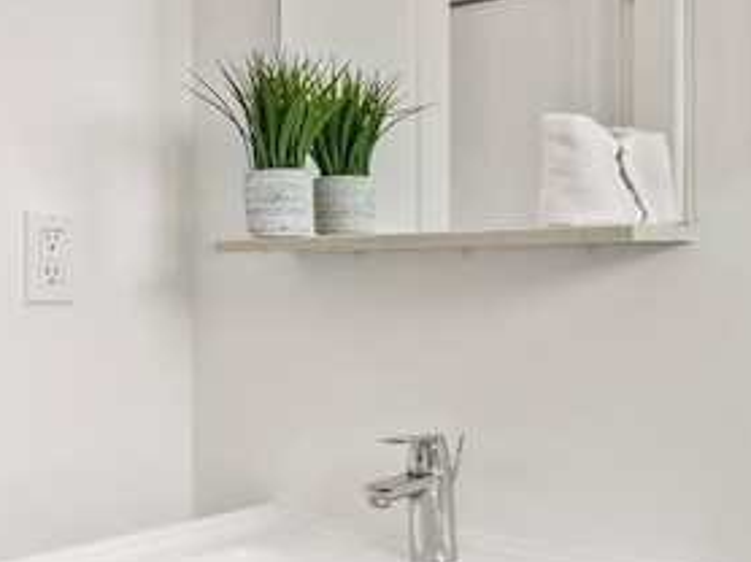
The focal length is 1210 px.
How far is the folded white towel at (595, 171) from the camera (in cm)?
127.6
